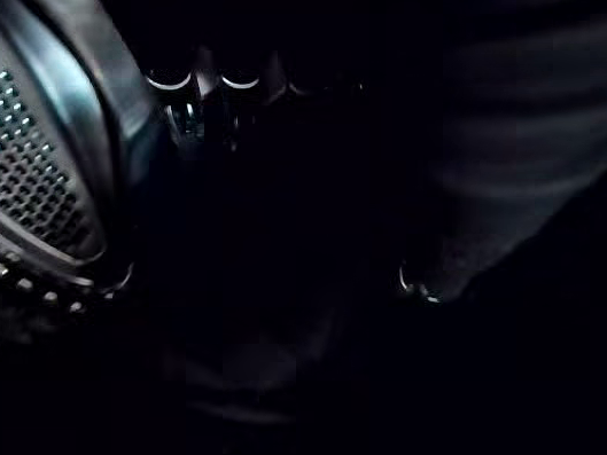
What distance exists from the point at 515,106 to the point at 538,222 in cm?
2.4

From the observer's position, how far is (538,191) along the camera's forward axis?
64mm

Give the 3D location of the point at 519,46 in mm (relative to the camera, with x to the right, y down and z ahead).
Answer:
(38, -32, 60)

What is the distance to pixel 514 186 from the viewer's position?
64mm

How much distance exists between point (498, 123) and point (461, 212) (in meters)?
0.021

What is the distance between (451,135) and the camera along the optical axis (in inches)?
2.47

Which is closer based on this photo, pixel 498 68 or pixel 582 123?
pixel 582 123

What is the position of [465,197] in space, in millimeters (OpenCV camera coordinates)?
(33, -6, 70)

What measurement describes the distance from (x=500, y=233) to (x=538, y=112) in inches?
1.07

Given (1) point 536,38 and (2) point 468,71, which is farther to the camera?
(2) point 468,71

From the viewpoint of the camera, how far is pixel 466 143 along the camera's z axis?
0.062m

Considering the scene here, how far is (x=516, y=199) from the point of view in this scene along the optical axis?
6.6 centimetres

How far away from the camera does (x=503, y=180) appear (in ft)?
0.209

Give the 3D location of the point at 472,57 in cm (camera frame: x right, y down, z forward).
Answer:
(3.5, -3.5, 7.2)

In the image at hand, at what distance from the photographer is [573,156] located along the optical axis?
5.7 cm

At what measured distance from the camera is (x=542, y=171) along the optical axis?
60 mm

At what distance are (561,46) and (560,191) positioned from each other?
0.026m

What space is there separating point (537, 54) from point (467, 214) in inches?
1.21

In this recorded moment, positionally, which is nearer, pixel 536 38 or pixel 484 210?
pixel 536 38

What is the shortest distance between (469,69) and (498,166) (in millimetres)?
27

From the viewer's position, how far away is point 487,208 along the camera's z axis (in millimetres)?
70
